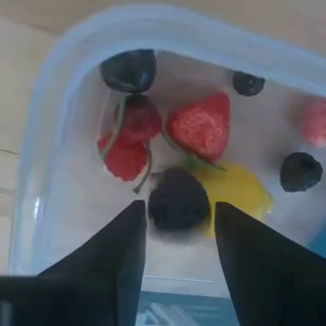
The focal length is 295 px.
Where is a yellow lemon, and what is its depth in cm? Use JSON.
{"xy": [239, 189], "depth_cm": 15.8}
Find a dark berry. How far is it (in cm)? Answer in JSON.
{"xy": [178, 201], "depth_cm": 10.4}
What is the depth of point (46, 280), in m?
0.035
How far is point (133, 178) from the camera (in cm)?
15.7
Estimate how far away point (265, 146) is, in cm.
18.3
